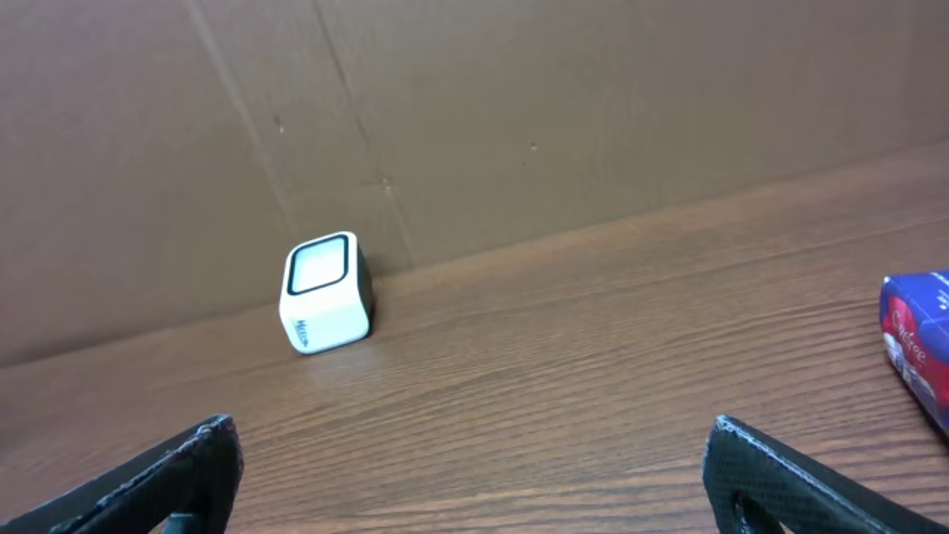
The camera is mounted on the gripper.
Quick one: lateral offset from the jaws to the scanner? No need to be exact.

I'd say 0.16m left.

How far off is the packet from the hand's fingertips? No need to be exact.

My estimate: 0.27m.

How far forward must the end effector still travel before its fingertips draw even with the scanner? No need to be exact.

It's 0.38m.

